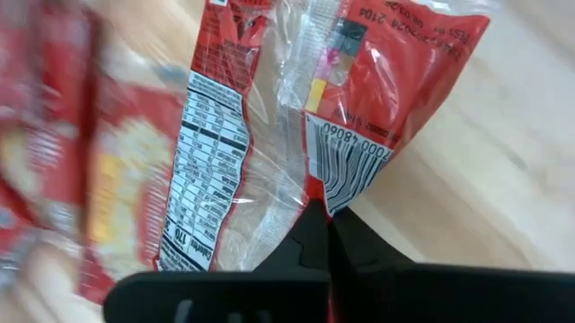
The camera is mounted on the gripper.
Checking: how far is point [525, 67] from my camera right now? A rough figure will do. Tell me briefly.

Point [525, 67] appears at a camera distance of 12 cm.

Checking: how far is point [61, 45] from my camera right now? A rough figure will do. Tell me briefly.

Point [61, 45] appears at a camera distance of 20 cm.

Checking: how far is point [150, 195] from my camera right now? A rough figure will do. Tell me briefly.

Point [150, 195] appears at a camera distance of 19 cm.

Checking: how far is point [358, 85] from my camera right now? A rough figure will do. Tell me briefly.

Point [358, 85] appears at a camera distance of 9 cm.

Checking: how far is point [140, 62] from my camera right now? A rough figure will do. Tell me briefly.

Point [140, 62] appears at a camera distance of 20 cm.

